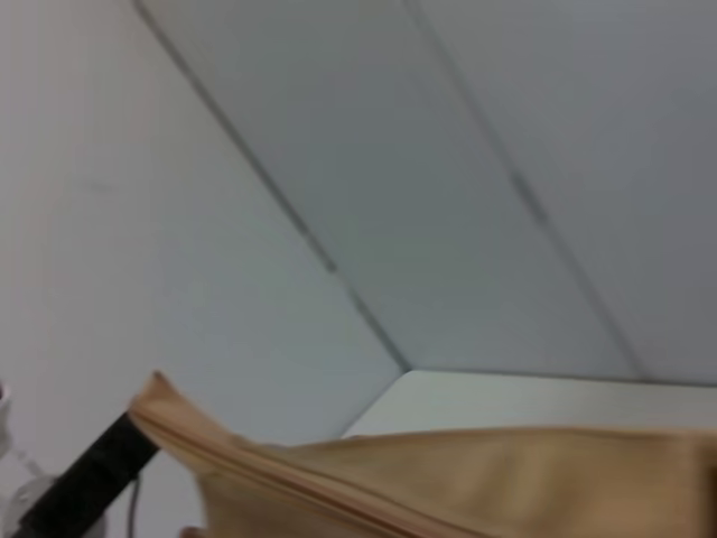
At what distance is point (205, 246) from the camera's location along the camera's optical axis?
861 millimetres

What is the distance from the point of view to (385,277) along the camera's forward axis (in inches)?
33.78

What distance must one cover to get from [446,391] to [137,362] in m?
0.383

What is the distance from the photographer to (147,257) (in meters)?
0.828

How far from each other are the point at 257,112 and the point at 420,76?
26.2cm

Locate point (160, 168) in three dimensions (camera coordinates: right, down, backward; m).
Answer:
(-0.253, -0.126, -0.840)

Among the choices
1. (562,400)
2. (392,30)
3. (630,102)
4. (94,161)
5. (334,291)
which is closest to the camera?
(630,102)

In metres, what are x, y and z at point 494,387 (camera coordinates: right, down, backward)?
(0.153, 0.139, -0.811)

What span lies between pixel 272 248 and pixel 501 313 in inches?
12.57

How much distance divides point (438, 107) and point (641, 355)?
1.007ft

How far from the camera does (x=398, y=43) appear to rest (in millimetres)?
617

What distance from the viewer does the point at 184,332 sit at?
84.3cm

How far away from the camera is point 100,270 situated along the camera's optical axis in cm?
80.2

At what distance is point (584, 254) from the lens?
62.8 centimetres

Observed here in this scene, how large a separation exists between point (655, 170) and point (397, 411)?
49.4 cm

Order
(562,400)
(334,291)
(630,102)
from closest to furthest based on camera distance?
(630,102) < (562,400) < (334,291)

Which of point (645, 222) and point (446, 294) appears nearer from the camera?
point (645, 222)

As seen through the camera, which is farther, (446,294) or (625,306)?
(446,294)

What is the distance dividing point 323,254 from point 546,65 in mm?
458

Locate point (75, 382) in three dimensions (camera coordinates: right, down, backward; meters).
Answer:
(-0.332, 0.128, -0.783)

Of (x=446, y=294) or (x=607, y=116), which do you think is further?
(x=446, y=294)

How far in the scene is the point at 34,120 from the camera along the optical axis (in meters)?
0.778

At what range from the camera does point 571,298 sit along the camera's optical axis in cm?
67.7
